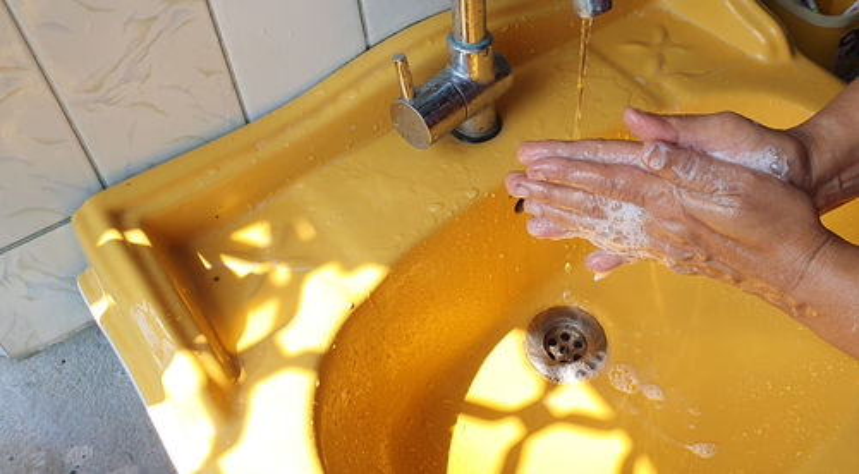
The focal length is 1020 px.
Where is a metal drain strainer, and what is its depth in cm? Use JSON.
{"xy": [566, 344], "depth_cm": 76.8}
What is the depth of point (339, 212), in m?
0.689
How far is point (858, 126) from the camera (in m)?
0.633
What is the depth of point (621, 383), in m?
0.746
